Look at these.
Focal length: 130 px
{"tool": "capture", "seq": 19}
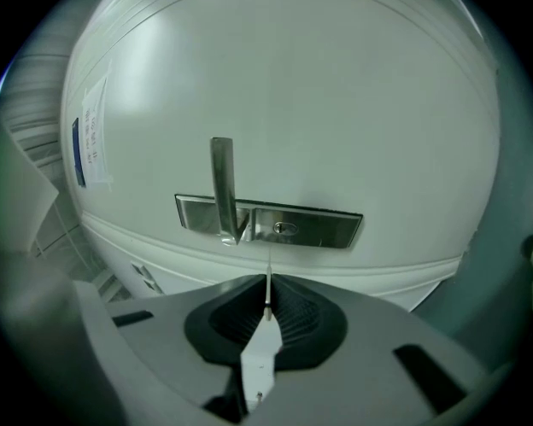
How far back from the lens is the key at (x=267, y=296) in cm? Approx. 10.0 cm
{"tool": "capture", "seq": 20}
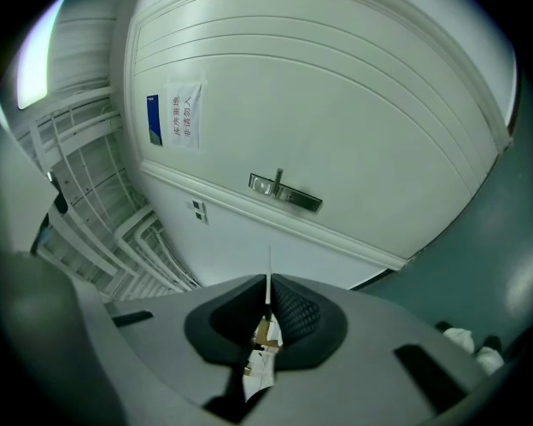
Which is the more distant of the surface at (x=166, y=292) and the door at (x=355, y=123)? The surface at (x=166, y=292)
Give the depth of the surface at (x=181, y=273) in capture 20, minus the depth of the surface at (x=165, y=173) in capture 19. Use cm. 195.8 cm
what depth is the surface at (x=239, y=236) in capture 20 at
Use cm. Approx. 89.4 cm
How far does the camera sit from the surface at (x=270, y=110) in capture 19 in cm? Approx. 14.0 cm
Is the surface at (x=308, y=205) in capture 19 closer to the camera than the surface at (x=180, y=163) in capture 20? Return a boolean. True
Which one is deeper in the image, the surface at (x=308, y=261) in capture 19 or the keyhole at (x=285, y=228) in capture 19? The surface at (x=308, y=261) in capture 19
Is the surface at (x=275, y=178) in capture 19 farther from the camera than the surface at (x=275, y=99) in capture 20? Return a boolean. False
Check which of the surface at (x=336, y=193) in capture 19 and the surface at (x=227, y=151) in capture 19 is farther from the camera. The surface at (x=336, y=193) in capture 19
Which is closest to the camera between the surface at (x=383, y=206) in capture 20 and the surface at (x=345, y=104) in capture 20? The surface at (x=345, y=104) in capture 20
